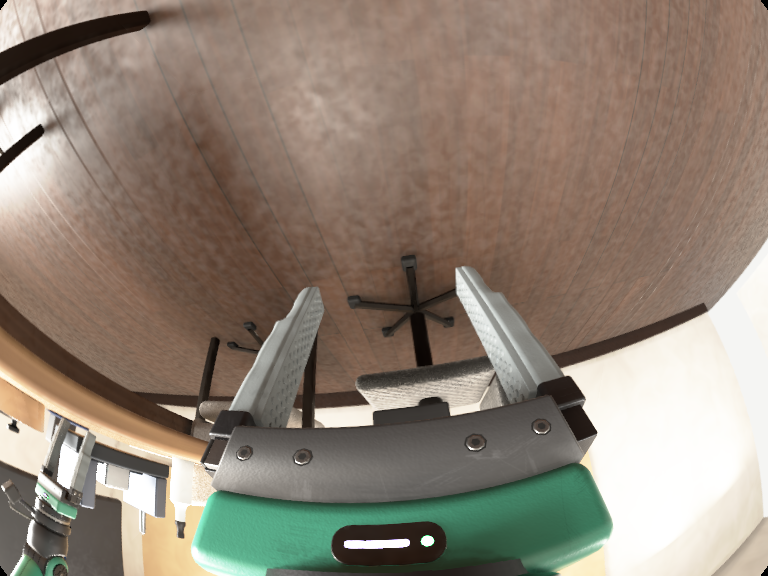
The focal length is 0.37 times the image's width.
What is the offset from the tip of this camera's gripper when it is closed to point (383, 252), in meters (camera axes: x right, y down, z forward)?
(-0.004, -0.135, 0.909)

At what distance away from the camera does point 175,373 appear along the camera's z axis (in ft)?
6.52

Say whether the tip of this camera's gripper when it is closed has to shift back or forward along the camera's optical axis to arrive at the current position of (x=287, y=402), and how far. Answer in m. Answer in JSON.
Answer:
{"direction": "back", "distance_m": 0.071}

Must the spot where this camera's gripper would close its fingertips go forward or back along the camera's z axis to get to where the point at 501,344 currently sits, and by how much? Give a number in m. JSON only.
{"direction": "back", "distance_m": 0.073}

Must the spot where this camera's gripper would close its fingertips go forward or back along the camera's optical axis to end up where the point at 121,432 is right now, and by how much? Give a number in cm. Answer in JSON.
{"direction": "forward", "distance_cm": 10.4}

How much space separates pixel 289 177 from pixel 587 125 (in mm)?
979

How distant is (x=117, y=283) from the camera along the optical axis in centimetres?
105.1

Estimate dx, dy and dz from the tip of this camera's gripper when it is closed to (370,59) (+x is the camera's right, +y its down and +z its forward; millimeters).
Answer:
(-35, -558, 373)

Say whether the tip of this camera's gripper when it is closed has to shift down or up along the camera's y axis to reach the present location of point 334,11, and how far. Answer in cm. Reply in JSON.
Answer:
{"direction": "up", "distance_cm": 63.8}

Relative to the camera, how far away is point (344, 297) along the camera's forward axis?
1280 mm

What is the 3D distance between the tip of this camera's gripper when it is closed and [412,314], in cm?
110.5

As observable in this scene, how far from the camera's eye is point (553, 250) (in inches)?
44.24

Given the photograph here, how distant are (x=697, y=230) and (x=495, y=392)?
71.73 inches

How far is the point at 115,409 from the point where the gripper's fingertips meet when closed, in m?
0.47

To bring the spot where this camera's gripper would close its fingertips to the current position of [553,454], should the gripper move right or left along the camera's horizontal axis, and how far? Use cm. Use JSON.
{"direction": "right", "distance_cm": 3.1}

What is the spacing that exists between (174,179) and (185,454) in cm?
81.2

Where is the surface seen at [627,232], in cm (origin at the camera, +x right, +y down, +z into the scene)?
(121.3, -27.6, 104.1)

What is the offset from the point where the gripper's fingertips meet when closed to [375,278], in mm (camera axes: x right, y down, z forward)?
(-38, -41, 1025)

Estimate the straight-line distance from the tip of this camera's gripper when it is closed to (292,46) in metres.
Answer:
0.70

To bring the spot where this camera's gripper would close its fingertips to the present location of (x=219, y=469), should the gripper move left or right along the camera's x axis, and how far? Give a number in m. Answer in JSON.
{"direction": "left", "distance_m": 0.040}
